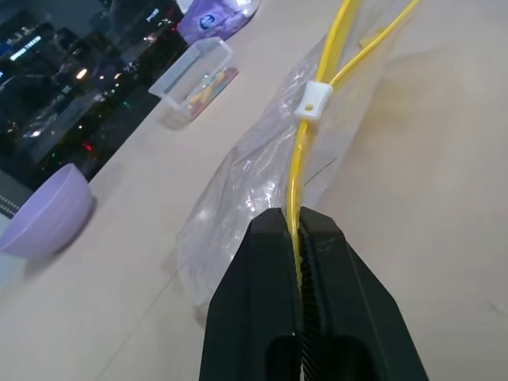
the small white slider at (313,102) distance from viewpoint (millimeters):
93
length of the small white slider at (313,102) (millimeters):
11
